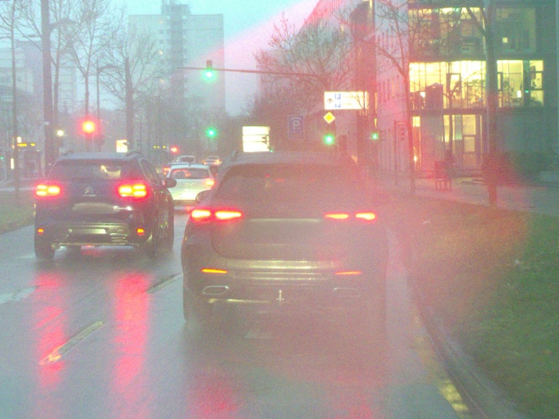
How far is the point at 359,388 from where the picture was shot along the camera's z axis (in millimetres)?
12178

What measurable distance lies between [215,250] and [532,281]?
4.15 m

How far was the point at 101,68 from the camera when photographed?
227 ft

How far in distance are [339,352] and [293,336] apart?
40 centimetres

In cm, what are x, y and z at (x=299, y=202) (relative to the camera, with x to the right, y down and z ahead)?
(16, -6, 1233)

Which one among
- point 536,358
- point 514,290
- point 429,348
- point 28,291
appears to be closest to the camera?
point 536,358

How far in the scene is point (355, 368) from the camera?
40.2 feet

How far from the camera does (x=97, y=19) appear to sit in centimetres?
5635

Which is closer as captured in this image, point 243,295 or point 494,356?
point 494,356

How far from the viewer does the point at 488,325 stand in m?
12.1

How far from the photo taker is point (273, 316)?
40.4 ft

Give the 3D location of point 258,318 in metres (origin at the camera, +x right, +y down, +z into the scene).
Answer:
(-0.17, 0.91, 12.29)

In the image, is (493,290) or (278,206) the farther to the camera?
(493,290)

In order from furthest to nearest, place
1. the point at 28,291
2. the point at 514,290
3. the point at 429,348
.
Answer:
the point at 28,291, the point at 514,290, the point at 429,348

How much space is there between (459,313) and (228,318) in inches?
79.3

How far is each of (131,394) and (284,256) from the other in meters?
1.72

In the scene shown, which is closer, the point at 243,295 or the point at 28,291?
the point at 243,295

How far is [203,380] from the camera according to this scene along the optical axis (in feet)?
40.2

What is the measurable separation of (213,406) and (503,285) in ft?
12.1

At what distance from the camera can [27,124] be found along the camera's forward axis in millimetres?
43215

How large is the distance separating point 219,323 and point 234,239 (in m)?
0.71

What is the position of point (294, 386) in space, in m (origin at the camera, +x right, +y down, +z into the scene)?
(0.13, 1.48, 12.22)

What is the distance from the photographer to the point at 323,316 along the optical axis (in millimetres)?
12237
